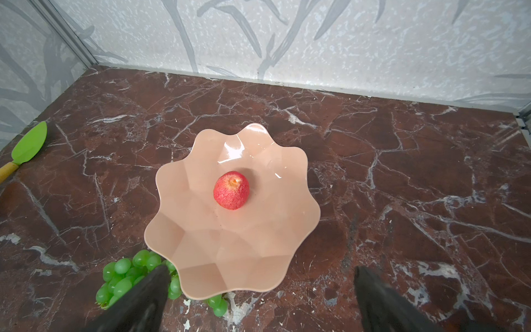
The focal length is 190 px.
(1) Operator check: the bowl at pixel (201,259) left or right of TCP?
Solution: left
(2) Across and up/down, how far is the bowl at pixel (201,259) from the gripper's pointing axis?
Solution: 7.9 centimeters left and 14.3 centimeters down
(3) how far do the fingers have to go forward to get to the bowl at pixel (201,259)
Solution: 12.3 centimeters
